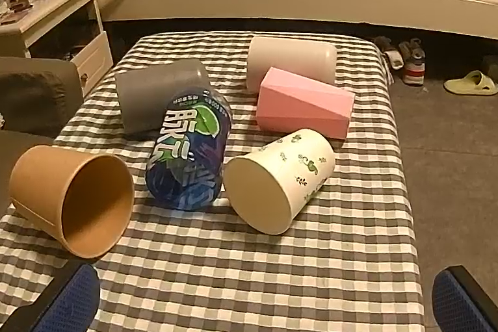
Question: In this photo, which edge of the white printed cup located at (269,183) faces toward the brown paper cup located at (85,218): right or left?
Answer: left

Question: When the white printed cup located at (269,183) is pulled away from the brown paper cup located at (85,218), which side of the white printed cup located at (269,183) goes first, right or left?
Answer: right

